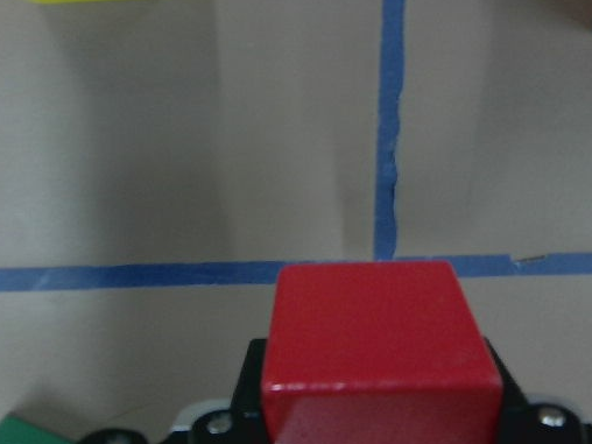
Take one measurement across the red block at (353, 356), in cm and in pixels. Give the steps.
True size: about 4.9 cm
Edge pixels: (266, 356), (490, 356)
Size in pixels = 490 - 266 = 224 px
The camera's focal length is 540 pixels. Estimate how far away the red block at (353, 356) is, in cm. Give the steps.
Depth = focal length * true size / size in pixels = 540 * 4.9 / 224 = 11.8 cm
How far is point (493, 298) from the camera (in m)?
0.232
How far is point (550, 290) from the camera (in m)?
0.233
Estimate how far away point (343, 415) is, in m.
0.112
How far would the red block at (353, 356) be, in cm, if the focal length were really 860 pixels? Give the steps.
Depth = focal length * true size / size in pixels = 860 * 4.9 / 224 = 18.8 cm
